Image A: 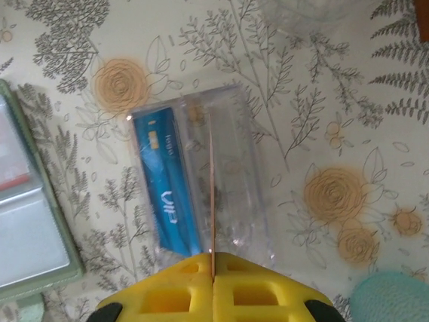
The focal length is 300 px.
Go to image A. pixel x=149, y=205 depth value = 219 mm.
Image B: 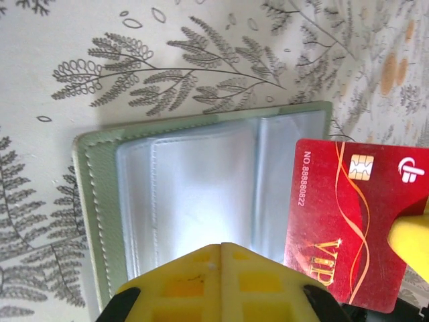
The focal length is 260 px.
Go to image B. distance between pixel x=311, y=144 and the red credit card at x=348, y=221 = 39 mm.
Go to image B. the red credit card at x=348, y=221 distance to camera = 117 mm.
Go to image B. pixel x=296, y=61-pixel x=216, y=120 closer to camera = Pixel x=216, y=120.
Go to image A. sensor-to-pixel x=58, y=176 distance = 218 mm.
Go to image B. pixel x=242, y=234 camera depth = 139 mm.
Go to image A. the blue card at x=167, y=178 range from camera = 181 mm.
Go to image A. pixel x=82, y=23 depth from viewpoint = 205 mm.
